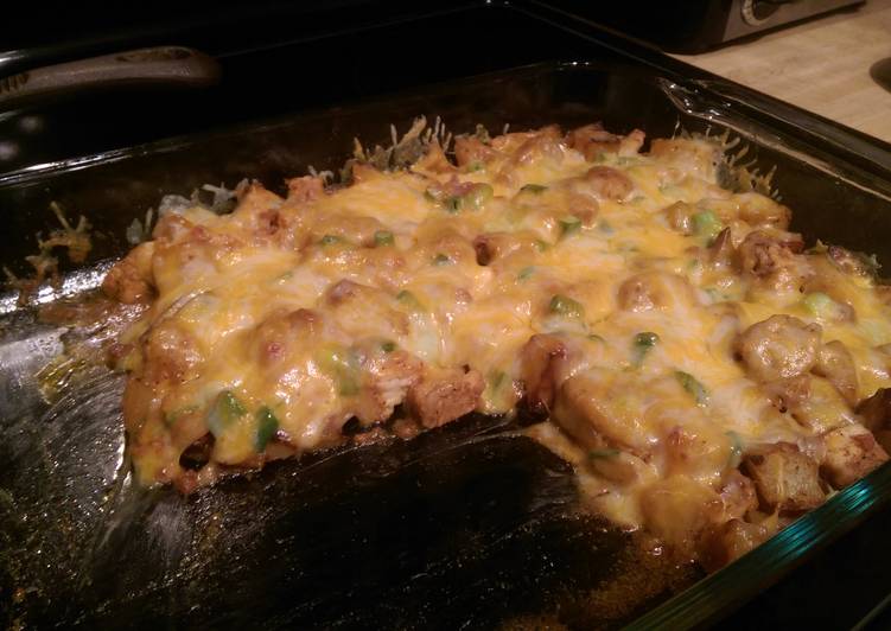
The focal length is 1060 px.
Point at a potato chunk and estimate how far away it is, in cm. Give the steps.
Pixel: (784, 478)
Edge pixels: (749, 454), (821, 503)
Apparent span = √((821 − 749)² + (503 − 454)²) = 87 px
Actual span ≈ 2.4 cm
Distance = focal length × actual span ÷ apparent span = 1060 × 2.4 ÷ 87 = 29.2 cm
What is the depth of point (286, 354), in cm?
30.9
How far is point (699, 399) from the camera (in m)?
0.309
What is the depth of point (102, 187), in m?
0.362
